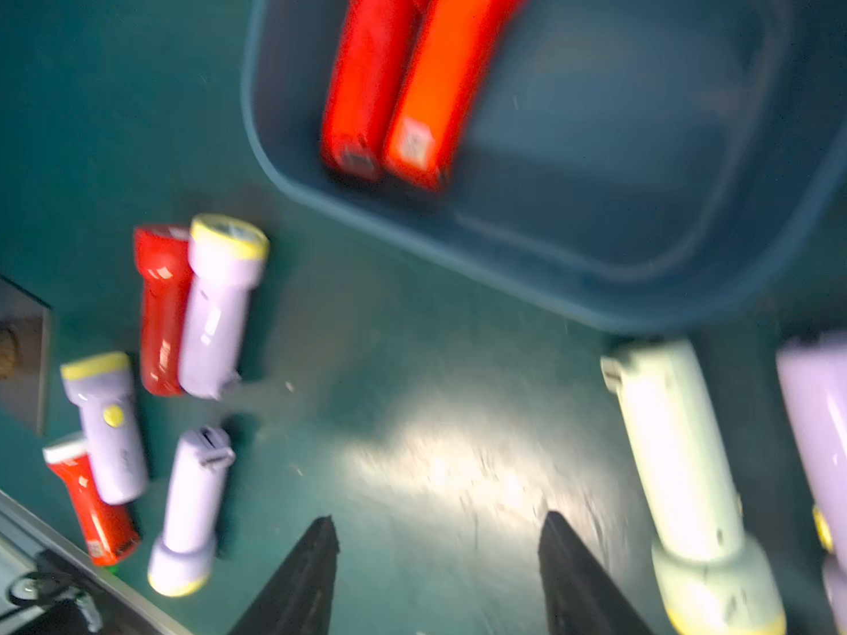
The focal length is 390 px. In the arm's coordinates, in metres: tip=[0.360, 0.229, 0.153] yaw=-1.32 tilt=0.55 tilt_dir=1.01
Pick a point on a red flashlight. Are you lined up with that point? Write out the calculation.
Red flashlight: pixel (161, 241)
Spot straight below the gripper: (526, 408)
Error right in the picture ≈ -0.244 m
Error up in the picture ≈ 0.094 m
Picture right, in the arm's axes = (cos(yaw), sin(yaw)) = (cos(-1.32), sin(-1.32)) = (0.248, -0.969)
Picture up, in the arm's axes = (-sin(yaw), cos(yaw)) = (0.969, 0.248)
Move = error right * picture right + error up * picture up = -0.244 * (0.248, -0.969) + 0.094 * (0.969, 0.248) = (0.031, 0.260) m
Target = tip + move = (0.360, 0.229) + (0.031, 0.260) = (0.391, 0.489) m
Length of the move = sqrt(0.031^2 + 0.260^2) = 0.262 m
Lined up (within 0.02 m)? 0.262 >= 0.02, so no
